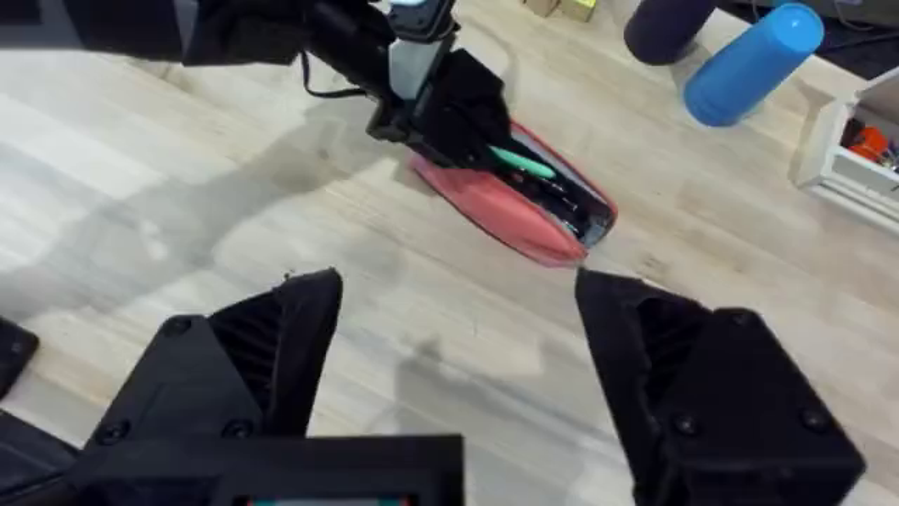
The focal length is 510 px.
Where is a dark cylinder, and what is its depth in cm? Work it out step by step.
Pixel: (666, 23)
Endpoints: (625, 32), (697, 32)
Size in the image = 697 - 625 = 72 px
True size ≈ 8.1 cm
Distance from the camera = focal length * true size / size in the image = 510 * 8.1 / 72 = 57.4 cm
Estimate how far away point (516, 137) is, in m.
0.491
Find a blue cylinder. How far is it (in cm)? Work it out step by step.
Pixel: (760, 58)
Endpoints: (734, 41), (774, 86)
Size in the image = sqrt((774 - 734)^2 + (86 - 41)^2) = 60 px
True size ≈ 6.2 cm
Distance from the camera = focal length * true size / size in the image = 510 * 6.2 / 60 = 52.7 cm
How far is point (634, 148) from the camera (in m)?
0.598
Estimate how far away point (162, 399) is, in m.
0.121
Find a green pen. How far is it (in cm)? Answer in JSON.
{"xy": [513, 159], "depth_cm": 47.8}
